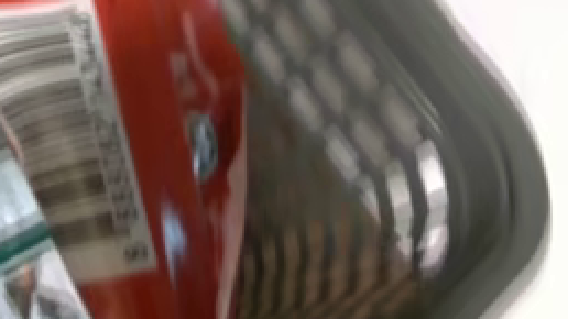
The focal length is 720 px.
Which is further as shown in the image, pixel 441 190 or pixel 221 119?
pixel 441 190

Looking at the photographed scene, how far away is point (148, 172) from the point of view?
7.7cm

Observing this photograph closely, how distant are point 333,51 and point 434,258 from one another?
11.5 centimetres

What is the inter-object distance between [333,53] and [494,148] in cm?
9.3

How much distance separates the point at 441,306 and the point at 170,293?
24.6 centimetres

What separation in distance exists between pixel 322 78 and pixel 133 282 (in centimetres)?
32.1

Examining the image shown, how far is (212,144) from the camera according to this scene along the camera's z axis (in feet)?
0.281

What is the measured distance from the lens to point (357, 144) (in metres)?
0.394

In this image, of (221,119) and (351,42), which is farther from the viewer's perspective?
(351,42)

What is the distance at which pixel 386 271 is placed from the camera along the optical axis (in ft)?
1.243

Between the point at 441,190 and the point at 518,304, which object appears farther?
the point at 518,304

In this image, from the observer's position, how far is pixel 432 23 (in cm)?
35.1

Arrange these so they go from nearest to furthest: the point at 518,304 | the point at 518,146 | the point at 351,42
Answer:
the point at 518,146
the point at 351,42
the point at 518,304

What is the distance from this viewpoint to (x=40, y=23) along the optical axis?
0.074 metres

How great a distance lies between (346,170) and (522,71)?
0.594ft

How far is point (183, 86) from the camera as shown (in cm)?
8.2

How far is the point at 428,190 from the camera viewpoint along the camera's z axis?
1.216 feet

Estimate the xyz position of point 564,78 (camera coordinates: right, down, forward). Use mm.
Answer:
(181, -54, 504)

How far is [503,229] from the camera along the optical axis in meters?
0.334

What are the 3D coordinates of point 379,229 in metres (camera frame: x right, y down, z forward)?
(0.049, 0.038, 0.397)

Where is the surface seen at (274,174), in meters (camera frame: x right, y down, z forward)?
(-0.008, 0.010, 0.446)

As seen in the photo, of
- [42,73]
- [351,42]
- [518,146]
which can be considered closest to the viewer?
[42,73]

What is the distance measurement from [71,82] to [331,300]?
13.13 inches
